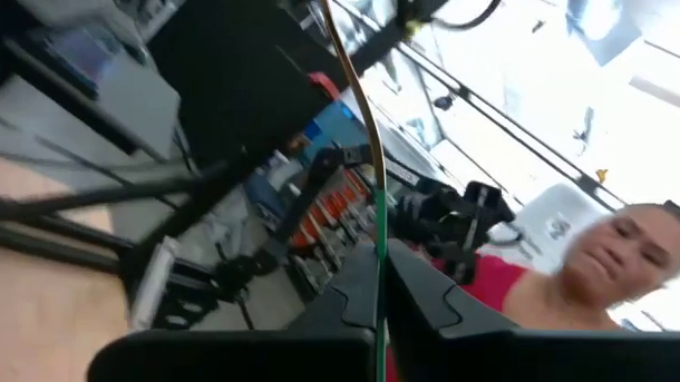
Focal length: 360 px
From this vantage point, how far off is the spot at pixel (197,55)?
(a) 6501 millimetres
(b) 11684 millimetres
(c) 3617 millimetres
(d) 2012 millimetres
c
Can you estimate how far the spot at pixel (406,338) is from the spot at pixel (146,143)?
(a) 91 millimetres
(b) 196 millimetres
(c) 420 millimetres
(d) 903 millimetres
d
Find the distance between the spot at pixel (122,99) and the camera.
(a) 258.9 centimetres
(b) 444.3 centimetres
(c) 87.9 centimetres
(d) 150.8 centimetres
c
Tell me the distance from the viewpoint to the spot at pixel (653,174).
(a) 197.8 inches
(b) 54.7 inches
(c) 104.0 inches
c
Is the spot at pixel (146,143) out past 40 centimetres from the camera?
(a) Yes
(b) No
a
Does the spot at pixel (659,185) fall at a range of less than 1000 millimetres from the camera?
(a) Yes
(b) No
b
